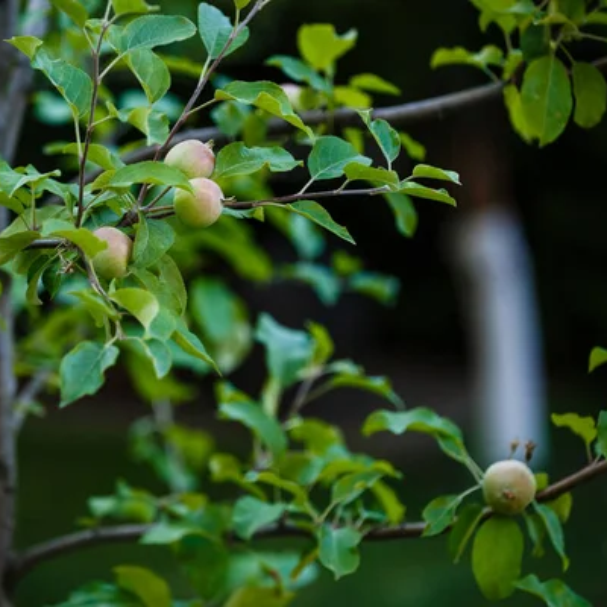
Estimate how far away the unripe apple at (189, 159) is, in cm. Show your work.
Edges: (163, 160), (215, 160)
Physical size ≈ 3.3 cm
Size in the image = 215 − 163 = 52 px
Focal length ≈ 3710 px
Depth = focal length × physical size ÷ size in the image = 3710 × 3.3 ÷ 52 = 235.4 cm
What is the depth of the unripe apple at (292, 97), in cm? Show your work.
Edges: (284, 83), (300, 109)
Physical size ≈ 2.2 cm
Size in the image = √((300 − 284)² + (109 − 83)²) = 31 px
Depth = focal length × physical size ÷ size in the image = 3710 × 2.2 ÷ 31 = 263.3 cm
